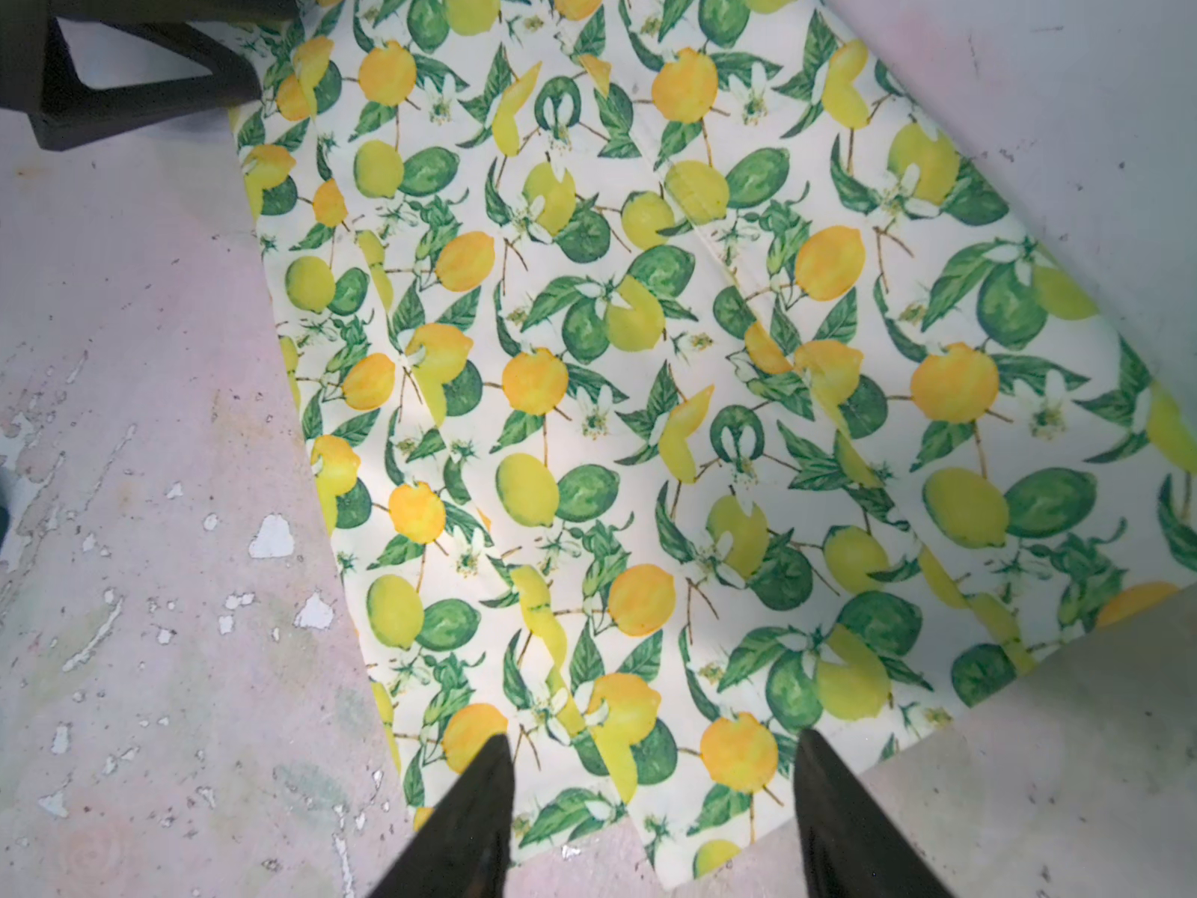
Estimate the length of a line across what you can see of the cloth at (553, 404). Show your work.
Actual size ~ 27.2 cm
Edges: (331, 538), (966, 157)
Size in the image = sqrt((966 - 331)**2 + (538 - 157)**2) = 741 px
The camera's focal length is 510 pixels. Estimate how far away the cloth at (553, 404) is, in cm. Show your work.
Distance from the camera = focal length * actual size / size in the image = 510 * 27.2 / 741 = 18.7 cm
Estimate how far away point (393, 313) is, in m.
0.208
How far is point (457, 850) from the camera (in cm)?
6.9
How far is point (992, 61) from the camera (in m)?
0.179
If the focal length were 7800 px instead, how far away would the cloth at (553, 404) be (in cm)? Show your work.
Distance from the camera = focal length * actual size / size in the image = 7800 * 27.2 / 741 = 286.3 cm
